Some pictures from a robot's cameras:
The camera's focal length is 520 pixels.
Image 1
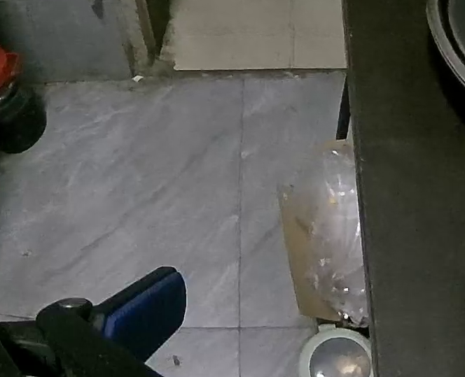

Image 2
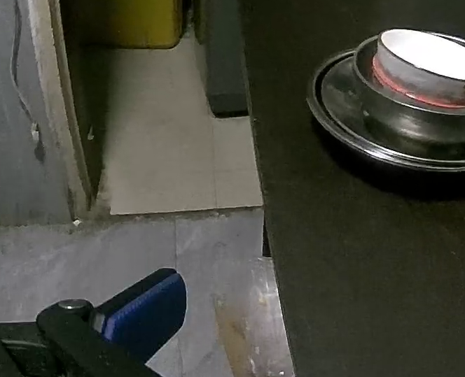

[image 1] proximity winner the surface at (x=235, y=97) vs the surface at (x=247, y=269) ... the surface at (x=247, y=269)
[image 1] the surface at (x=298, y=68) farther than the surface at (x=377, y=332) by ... 102 centimetres
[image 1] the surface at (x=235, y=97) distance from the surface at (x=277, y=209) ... 30 centimetres
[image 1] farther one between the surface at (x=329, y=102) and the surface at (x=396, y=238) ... the surface at (x=329, y=102)
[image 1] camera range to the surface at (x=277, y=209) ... 105 centimetres
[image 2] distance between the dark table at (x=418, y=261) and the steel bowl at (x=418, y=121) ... 9 centimetres
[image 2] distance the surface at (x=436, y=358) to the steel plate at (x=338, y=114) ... 19 centimetres
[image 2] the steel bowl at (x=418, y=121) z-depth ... 32 centimetres
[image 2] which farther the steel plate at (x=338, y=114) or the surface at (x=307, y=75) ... the surface at (x=307, y=75)
